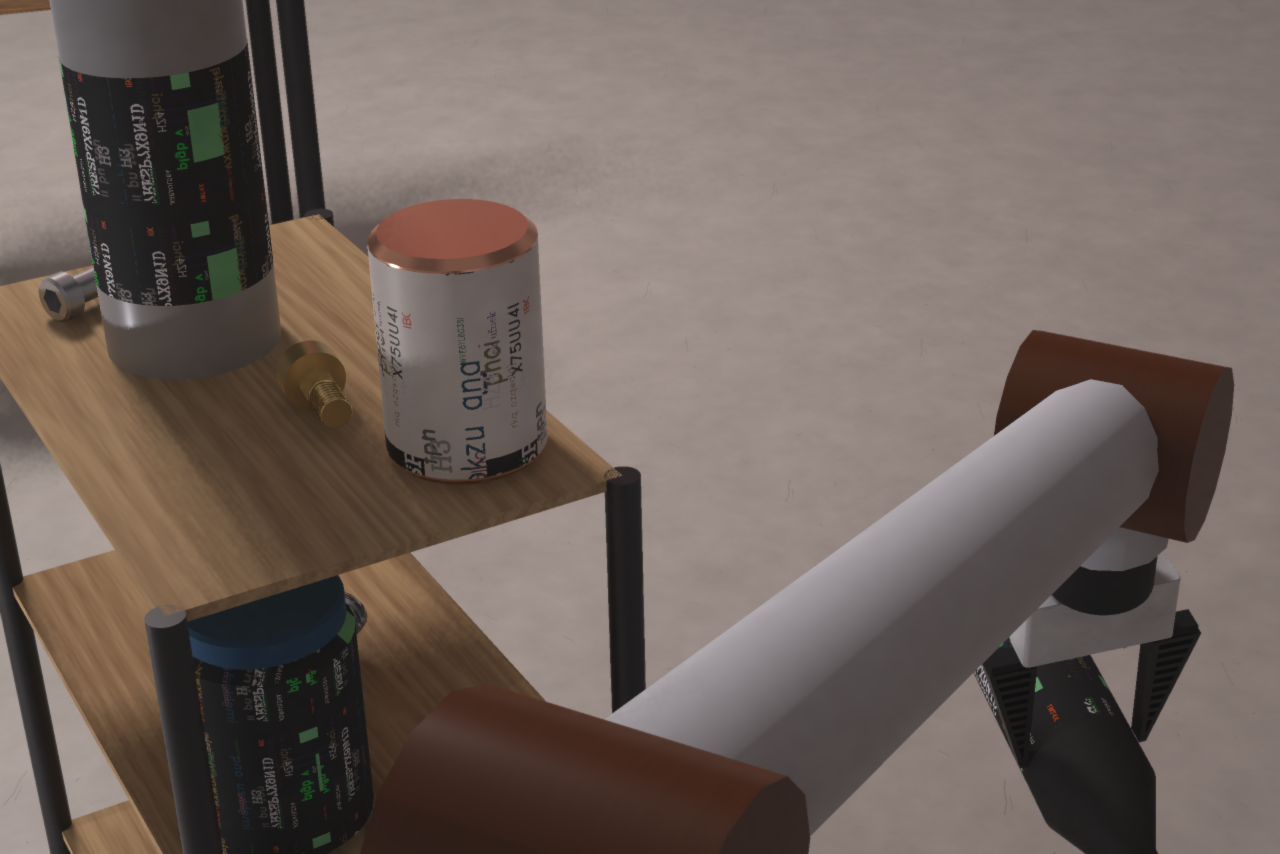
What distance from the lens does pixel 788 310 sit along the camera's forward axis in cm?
232.5

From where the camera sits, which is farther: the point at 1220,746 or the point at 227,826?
the point at 1220,746

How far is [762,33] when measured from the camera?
10.589 ft

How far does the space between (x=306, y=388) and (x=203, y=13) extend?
0.18 m

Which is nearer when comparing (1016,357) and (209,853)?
(209,853)

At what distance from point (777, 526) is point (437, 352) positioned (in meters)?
1.08

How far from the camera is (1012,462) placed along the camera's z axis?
952 mm

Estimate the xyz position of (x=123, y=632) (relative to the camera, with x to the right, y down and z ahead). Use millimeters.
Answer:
(-288, 115, 1124)

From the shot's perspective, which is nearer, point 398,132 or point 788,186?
point 788,186

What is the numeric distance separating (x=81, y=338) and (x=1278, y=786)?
0.99 meters

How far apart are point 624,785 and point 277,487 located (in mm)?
348

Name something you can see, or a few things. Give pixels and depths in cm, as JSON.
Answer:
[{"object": "can", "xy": [459, 339], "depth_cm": 86.0}]

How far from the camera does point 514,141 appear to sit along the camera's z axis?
2.82 m

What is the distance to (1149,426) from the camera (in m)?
1.08

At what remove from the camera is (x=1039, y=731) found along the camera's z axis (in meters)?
1.29

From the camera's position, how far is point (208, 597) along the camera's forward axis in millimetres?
823

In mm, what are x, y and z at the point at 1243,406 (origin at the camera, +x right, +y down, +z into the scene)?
(630, -21, 2100)

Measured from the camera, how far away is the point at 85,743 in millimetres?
1638
